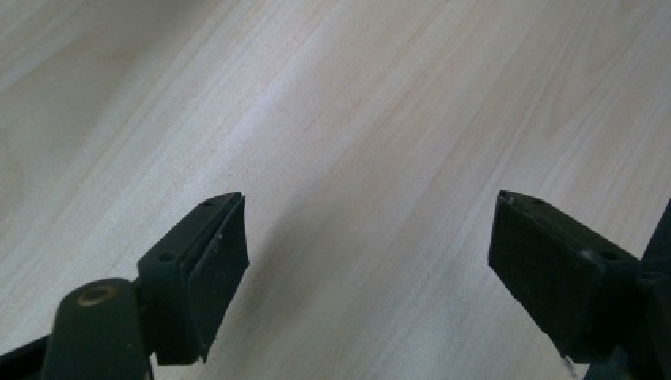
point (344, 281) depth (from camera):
14.3 cm.
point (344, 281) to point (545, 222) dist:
8.5 cm.
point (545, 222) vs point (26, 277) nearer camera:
Point (545, 222).
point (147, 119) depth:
13.8 cm.
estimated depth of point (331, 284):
14.3 cm.
